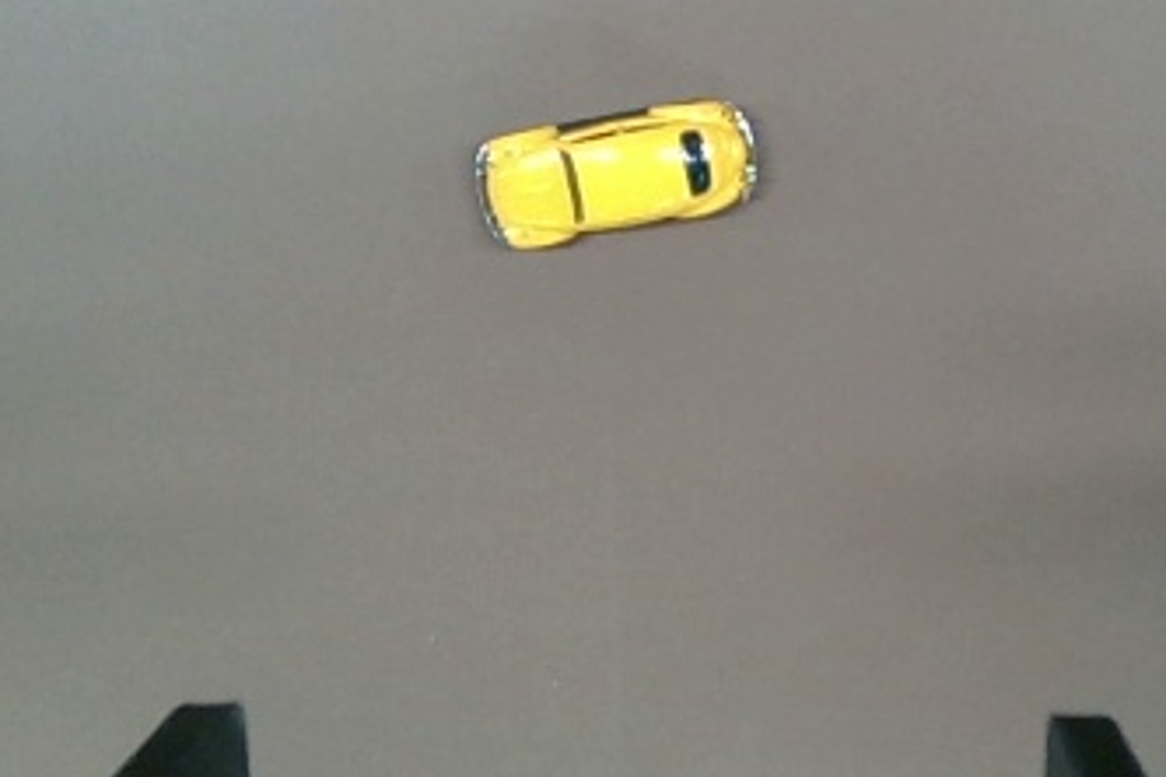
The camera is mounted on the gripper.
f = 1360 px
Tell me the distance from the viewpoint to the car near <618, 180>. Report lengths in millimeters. 530 mm from the camera.
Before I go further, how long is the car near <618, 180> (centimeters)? 11.3 cm end to end.
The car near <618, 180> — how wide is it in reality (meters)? Around 0.044 m across.
